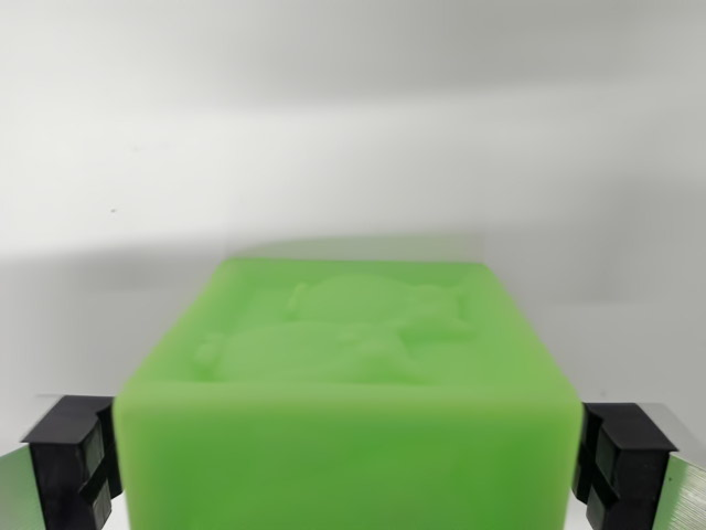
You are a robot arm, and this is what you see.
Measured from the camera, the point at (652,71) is 0.102 meters away.
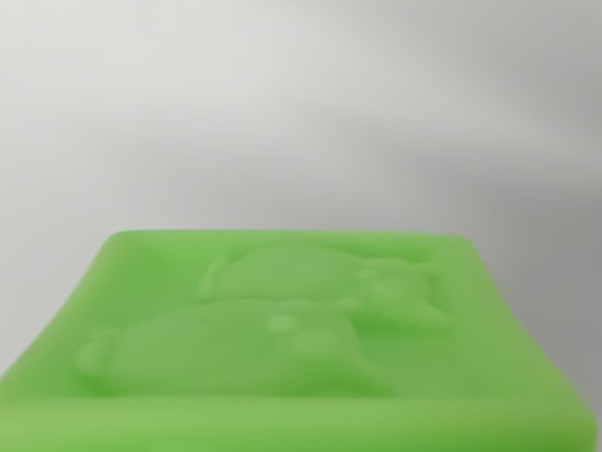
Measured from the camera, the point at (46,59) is 0.238 meters away.
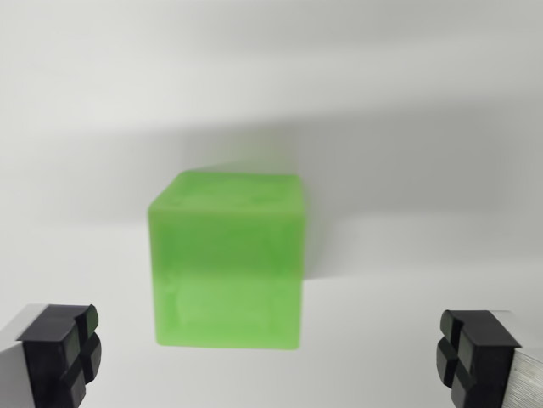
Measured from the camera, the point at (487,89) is 0.181 meters away.
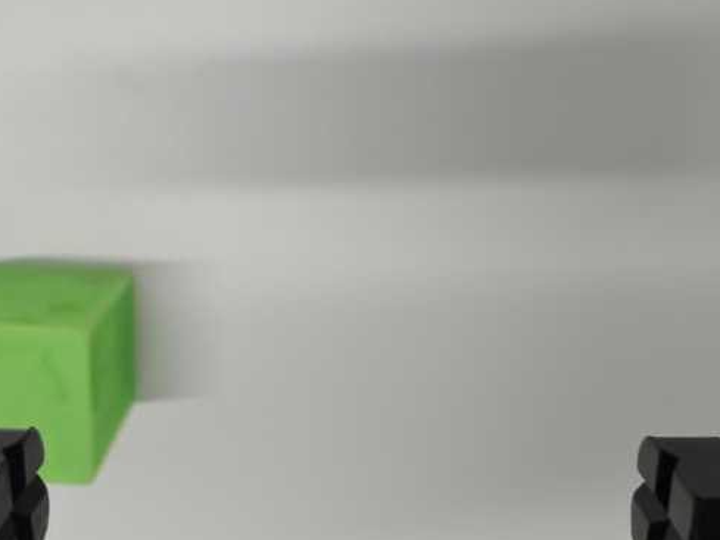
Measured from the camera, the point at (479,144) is 0.262 meters away.
